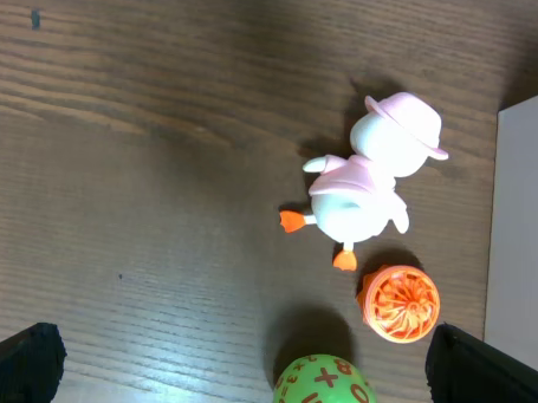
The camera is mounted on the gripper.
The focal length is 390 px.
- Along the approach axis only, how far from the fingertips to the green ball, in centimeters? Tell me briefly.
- About 8.1 centimeters, forward only.
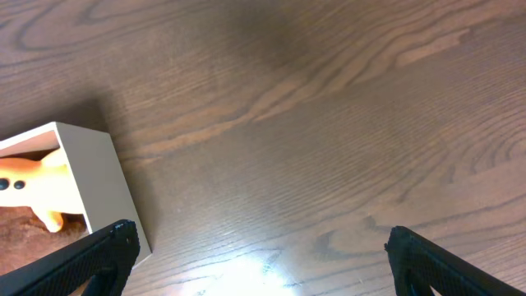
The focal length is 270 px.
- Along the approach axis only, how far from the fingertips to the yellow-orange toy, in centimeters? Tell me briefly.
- About 18.9 centimeters, forward only.
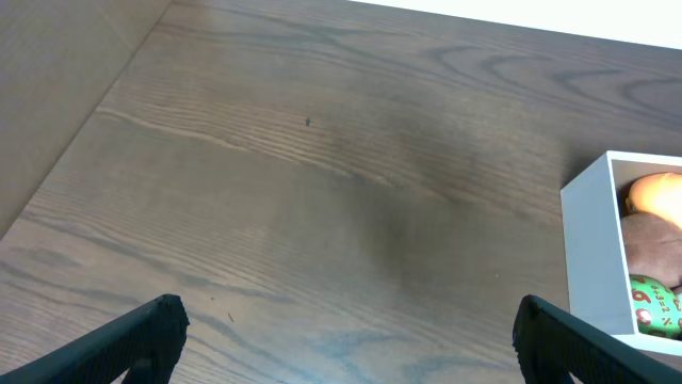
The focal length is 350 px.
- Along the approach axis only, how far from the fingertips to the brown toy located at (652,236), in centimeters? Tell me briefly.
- About 22.0 centimeters, forward only.
